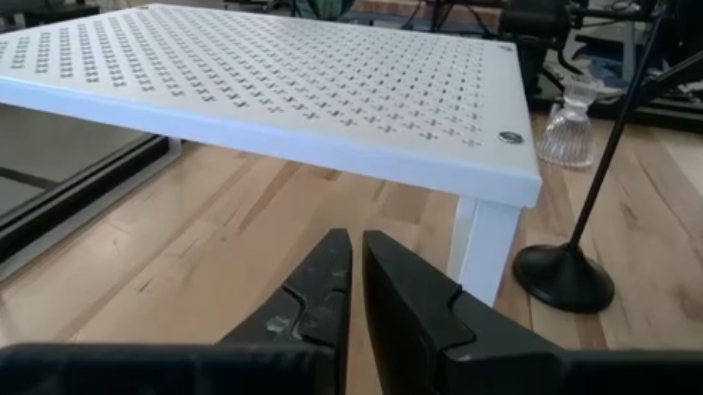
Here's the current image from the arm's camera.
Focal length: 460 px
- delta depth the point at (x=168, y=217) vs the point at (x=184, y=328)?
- 10.3 cm
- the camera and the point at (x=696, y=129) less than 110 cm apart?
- yes
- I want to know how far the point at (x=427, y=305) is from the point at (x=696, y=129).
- 76.0 cm
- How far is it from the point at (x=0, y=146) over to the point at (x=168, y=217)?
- 208.8 cm
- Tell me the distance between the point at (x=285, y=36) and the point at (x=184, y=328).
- 20.8 cm
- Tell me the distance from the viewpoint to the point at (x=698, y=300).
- 35.4 cm
